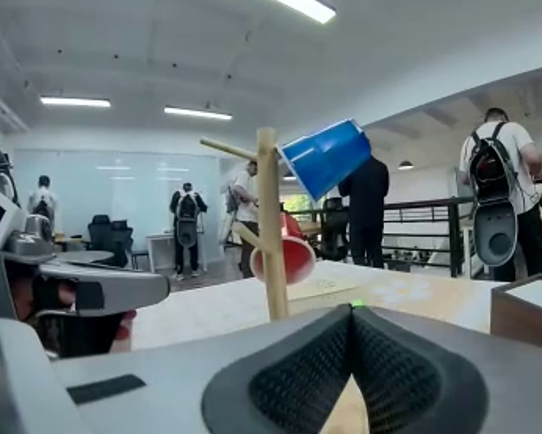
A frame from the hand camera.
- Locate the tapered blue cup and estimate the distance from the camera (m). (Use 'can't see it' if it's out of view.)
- (326, 159), 0.21 m
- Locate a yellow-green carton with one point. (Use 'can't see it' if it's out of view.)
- can't see it
